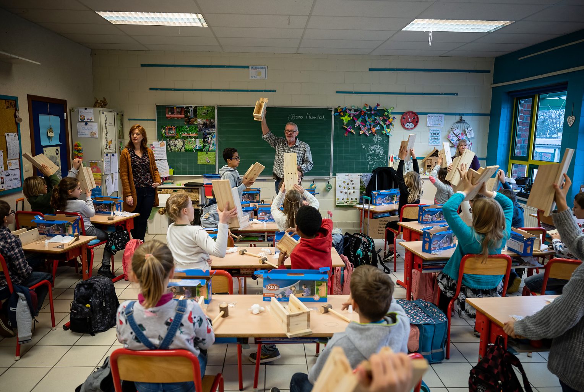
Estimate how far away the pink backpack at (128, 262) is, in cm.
326.6
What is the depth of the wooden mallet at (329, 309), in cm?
229.7
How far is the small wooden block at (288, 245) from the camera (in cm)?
298.6
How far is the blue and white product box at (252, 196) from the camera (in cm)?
564.5
